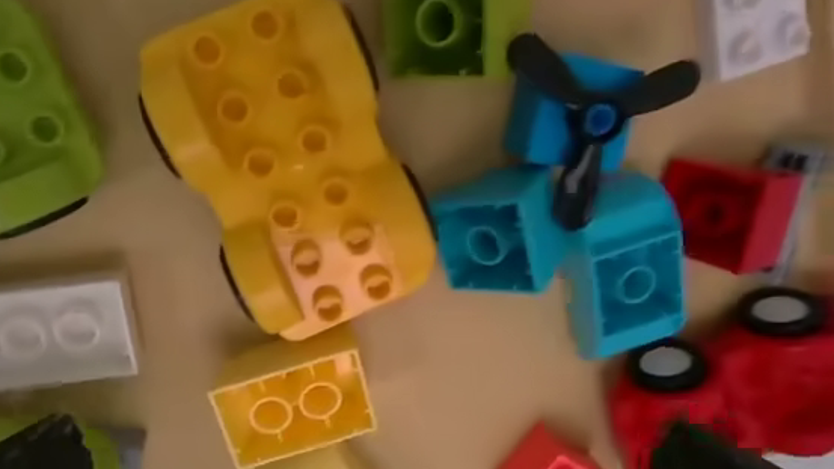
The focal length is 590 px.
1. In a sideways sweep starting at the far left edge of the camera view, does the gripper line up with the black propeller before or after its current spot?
after
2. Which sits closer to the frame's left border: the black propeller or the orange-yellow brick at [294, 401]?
the orange-yellow brick
